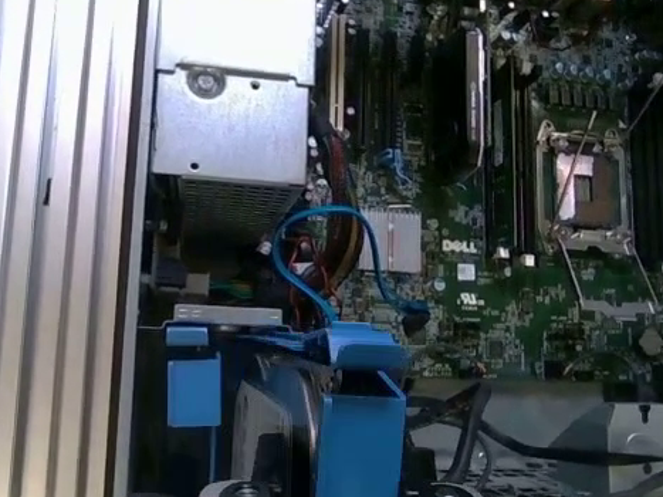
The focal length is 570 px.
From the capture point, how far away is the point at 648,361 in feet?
1.425

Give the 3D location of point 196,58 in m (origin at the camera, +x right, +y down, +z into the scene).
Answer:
(-0.055, -0.076, 0.228)

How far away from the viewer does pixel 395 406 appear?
0.392 ft

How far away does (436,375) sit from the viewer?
391 mm

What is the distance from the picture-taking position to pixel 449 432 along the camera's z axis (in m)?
0.398

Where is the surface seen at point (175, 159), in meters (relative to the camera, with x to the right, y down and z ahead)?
(-0.062, -0.035, 0.220)

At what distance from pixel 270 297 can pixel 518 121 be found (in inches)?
9.43

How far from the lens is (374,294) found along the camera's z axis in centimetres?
38.6

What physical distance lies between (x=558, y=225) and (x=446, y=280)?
3.92 inches

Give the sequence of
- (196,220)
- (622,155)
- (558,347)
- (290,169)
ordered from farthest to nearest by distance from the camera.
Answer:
(622,155) > (558,347) > (196,220) > (290,169)

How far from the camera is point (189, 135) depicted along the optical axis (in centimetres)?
22.3

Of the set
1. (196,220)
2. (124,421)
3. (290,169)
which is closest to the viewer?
(124,421)

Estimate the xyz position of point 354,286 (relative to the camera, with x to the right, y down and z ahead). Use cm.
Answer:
(1.5, 2.6, 38.3)

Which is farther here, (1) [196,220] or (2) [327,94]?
(2) [327,94]

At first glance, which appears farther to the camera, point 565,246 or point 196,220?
point 565,246

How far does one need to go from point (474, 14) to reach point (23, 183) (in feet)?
1.016

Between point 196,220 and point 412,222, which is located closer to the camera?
point 196,220

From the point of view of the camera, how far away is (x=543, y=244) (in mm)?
427

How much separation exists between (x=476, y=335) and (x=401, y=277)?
0.069 m

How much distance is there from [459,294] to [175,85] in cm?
25.5

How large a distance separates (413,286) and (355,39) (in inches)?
7.09

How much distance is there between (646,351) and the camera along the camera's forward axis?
17.05 inches

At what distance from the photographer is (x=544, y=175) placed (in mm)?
438
